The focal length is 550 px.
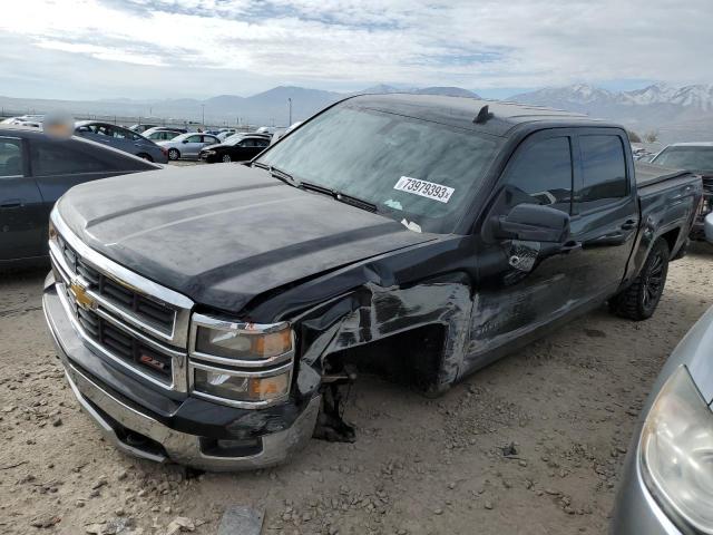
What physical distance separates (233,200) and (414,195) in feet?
3.19

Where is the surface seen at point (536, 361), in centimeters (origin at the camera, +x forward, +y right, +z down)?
(408, 135, 70)

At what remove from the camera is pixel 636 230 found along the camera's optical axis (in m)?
4.36

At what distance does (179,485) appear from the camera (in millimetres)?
2377

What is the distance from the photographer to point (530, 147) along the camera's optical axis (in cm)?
320

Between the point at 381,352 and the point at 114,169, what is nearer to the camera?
the point at 381,352

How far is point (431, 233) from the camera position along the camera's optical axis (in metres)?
2.74

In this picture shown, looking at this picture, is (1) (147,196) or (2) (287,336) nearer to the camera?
(2) (287,336)

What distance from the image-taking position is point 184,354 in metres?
2.01

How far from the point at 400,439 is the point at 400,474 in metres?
0.27

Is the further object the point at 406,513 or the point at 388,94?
the point at 388,94

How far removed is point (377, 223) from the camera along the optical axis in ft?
8.91

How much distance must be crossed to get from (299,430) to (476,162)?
1736mm

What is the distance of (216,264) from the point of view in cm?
209

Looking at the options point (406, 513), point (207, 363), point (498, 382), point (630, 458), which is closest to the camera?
point (630, 458)

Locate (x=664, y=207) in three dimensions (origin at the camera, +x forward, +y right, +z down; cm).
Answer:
(482, 272, -53)

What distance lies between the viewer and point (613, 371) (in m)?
4.12

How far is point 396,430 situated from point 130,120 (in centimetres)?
7725

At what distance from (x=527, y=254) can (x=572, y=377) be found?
1332 millimetres

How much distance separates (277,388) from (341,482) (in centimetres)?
73

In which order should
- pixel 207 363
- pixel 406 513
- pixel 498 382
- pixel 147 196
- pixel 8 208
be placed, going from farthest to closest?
pixel 8 208
pixel 498 382
pixel 147 196
pixel 406 513
pixel 207 363

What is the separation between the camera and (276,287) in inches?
78.9

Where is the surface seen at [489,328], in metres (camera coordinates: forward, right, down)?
(3.04, 0.74, 0.34)
